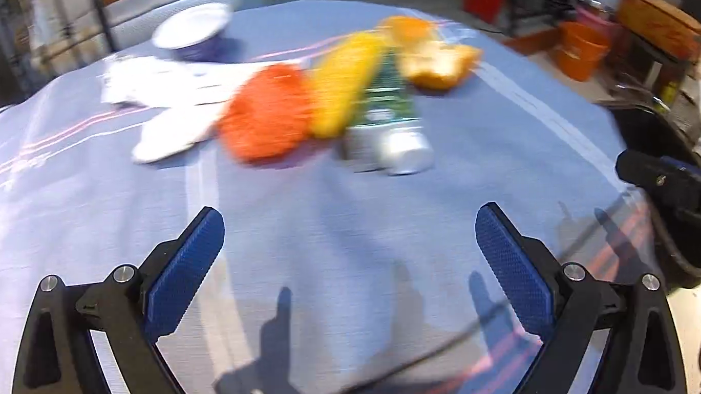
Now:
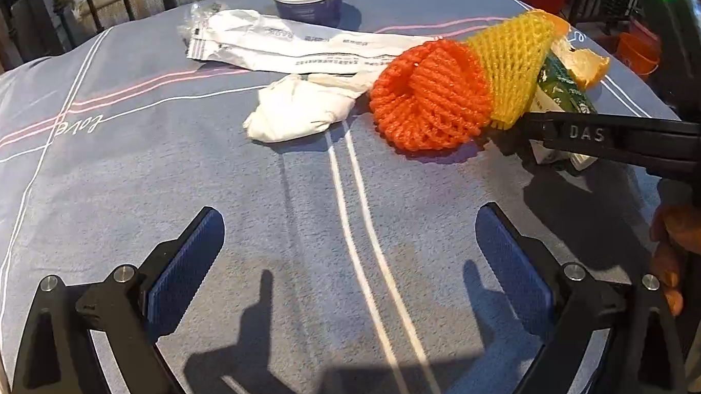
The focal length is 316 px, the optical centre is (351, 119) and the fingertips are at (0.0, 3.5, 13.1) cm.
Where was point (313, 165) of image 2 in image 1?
[175, 177]
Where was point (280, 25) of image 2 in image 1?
[170, 67]
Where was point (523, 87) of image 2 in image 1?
[338, 97]
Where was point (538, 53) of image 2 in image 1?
[357, 66]
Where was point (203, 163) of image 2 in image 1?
[107, 183]
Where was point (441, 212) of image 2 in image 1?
[266, 209]
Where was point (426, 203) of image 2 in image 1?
[257, 203]
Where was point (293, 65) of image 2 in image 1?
[178, 100]
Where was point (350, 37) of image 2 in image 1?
[224, 70]
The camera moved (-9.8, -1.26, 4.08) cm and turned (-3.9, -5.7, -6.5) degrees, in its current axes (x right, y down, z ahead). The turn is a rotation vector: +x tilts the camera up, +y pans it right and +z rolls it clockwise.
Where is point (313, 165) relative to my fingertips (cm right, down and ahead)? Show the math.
In image 1: (175, 177)
Lens distortion: too large to triangulate
Estimated depth ≈ 19.9 cm
Right of the camera = (x - centre x) * depth / focal length = (313 - 351) * 19.9 / 316 = -2.4 cm
Down from the camera = (y - centre y) * depth / focal length = (165 - 119) * 19.9 / 316 = 2.9 cm
Offset = (right, down, depth) - fingertips = (-2.4, 2.9, 19.9) - (0.0, 3.5, 13.1) = (-2.4, -0.6, 6.8) cm
Between the fingers? no
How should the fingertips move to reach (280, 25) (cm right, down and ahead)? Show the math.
In image 1: (170, 67)
Lens distortion: too large to triangulate
Estimated depth ≈ 29.2 cm
Right of the camera ≈ -6.9 cm
Down from the camera ≈ -9.2 cm
Offset = (right, down, depth) - fingertips = (-6.9, -9.2, 29.2) - (0.0, 3.5, 13.1) = (-6.9, -12.7, 16.1) cm
Between the fingers? no
